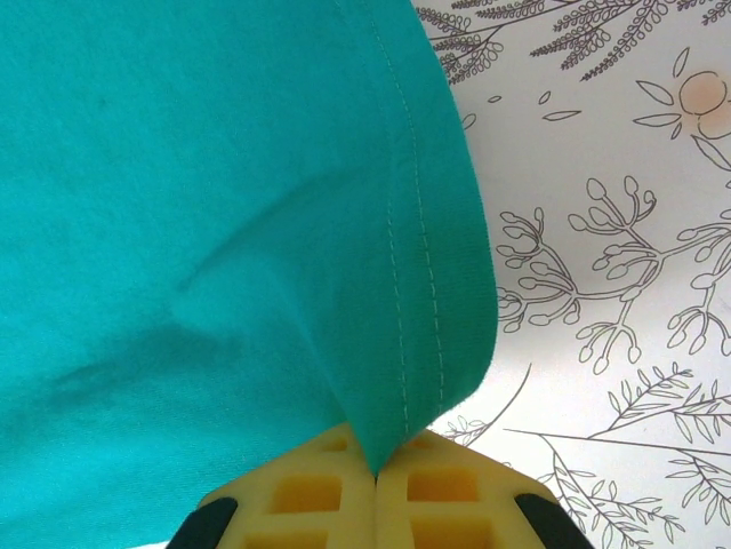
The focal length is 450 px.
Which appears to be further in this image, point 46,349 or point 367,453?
point 46,349

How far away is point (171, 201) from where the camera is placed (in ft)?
0.422

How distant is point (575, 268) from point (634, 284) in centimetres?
1.6

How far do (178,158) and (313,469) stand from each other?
96mm

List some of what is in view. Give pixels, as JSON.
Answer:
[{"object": "hem", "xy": [428, 344]}]

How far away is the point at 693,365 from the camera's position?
0.397 feet

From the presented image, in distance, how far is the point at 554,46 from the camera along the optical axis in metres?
0.111

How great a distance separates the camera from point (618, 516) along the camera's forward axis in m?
0.132

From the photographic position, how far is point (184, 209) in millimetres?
129

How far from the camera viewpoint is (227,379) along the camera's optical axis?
0.133m

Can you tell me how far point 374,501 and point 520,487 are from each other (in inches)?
0.84

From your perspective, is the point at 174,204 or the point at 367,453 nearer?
the point at 367,453

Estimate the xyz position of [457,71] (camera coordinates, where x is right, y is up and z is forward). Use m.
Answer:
(0.023, 0.052, 0.115)

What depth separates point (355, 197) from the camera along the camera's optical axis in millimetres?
113

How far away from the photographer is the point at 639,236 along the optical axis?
0.117 metres

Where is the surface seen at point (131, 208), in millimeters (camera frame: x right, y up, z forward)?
(-70, 19, 130)

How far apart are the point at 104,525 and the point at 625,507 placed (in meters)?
0.167

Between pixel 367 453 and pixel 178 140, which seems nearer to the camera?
pixel 367 453
